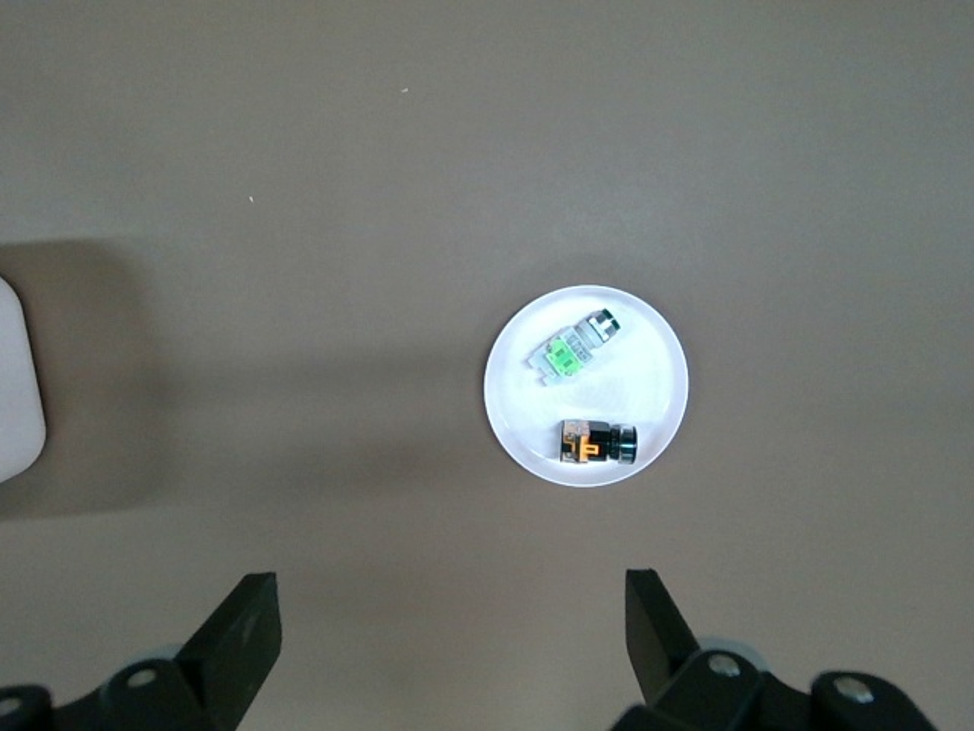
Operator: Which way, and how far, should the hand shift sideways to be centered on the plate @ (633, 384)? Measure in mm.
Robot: Maybe 146 mm right.
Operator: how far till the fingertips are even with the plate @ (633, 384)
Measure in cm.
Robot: The plate @ (633, 384): 38.0 cm.
